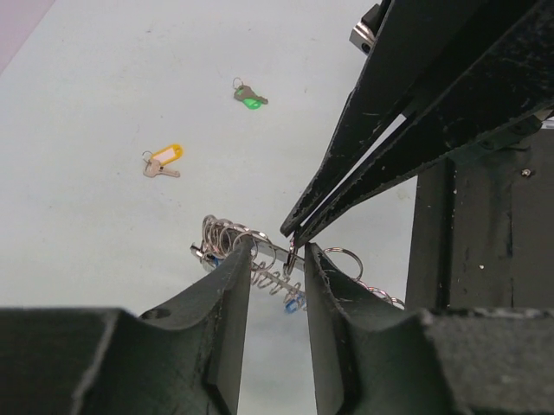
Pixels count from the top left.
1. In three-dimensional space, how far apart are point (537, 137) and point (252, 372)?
~43.2 cm.
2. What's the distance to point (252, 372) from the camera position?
~34.5 cm.
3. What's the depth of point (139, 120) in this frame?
~50.3 cm.
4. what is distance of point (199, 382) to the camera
~6.2 cm.
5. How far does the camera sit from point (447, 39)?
~8.5 cm.
